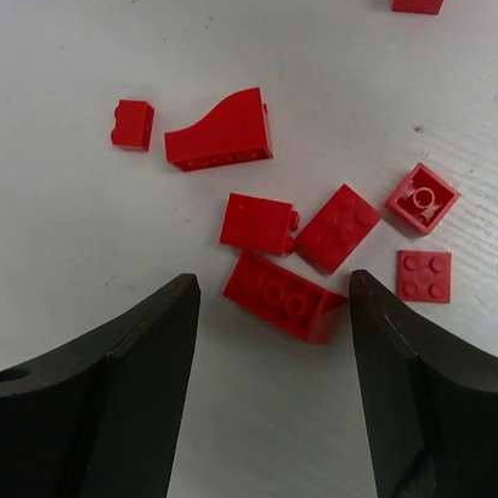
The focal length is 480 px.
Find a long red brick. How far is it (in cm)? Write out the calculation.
Position in the image: (282, 296)
Edge pixels: (231, 274), (335, 324)
Size in pixels = sqrt((335 - 231)^2 + (324 - 274)^2) = 115 px
Actual size: about 3.6 cm
Depth = focal length * actual size / size in pixels = 480 * 3.6 / 115 = 15.0 cm
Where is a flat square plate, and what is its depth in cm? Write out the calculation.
Position in the image: (425, 275)
Edge pixels: (396, 276), (451, 276)
Size in pixels = 451 - 396 = 55 px
Actual size: about 1.7 cm
Depth = focal length * actual size / size in pixels = 480 * 1.7 / 55 = 14.8 cm
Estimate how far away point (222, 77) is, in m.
0.17
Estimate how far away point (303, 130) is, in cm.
16.0
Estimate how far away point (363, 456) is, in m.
0.15
